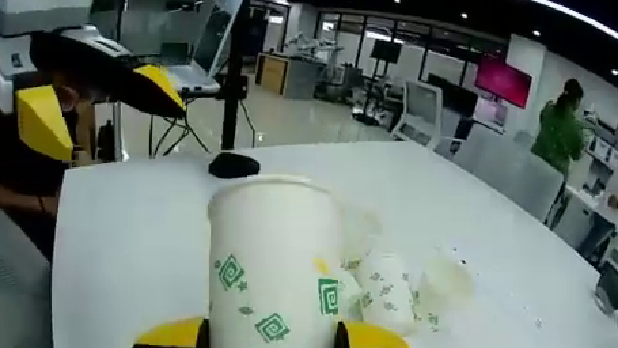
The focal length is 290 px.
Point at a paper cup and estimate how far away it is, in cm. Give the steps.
Pixel: (276, 224)
Endpoints: (209, 281), (336, 281)
Apparent size = 336 − 209 = 127 px
Real size ≈ 5.0 cm
Distance = focal length × real size / apparent size = 290 × 5.0 / 127 = 11.4 cm
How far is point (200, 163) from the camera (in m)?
0.585
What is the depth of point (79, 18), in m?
0.160
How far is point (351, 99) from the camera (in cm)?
529.0
